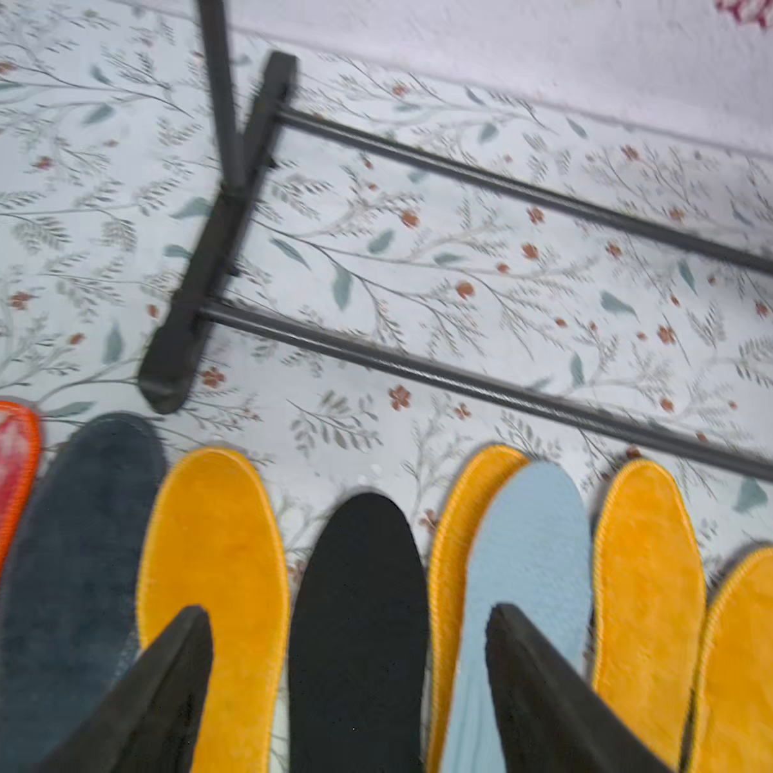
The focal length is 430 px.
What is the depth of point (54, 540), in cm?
23.4
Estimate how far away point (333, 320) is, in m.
0.315
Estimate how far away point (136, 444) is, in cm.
25.9
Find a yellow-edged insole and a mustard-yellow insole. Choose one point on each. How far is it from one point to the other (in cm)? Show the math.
Yellow-edged insole: at (494, 465), depth ≈ 28.7 cm
Mustard-yellow insole: at (210, 562), depth ≈ 24.0 cm
Offset across the image ≈ 17.7 cm
Depth offset = 28.7 − 24.0 = 4.7 cm
Distance = √(offset across the image² + depth offset²) = √(17.7² + 4.7²) = 18.3 cm
